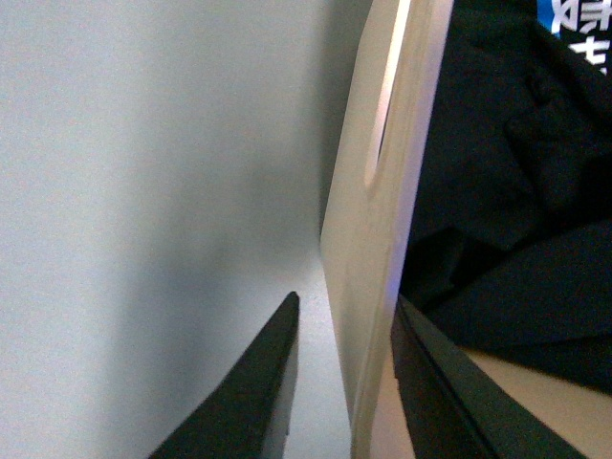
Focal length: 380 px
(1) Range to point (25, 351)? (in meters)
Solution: Roughly 0.270 meters.
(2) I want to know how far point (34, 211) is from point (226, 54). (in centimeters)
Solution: Roughly 17.7 centimeters.
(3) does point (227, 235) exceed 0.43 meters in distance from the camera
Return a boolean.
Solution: False
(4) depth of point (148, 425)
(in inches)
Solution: Roughly 10.7 inches from the viewpoint.
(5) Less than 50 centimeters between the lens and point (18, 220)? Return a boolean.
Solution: True
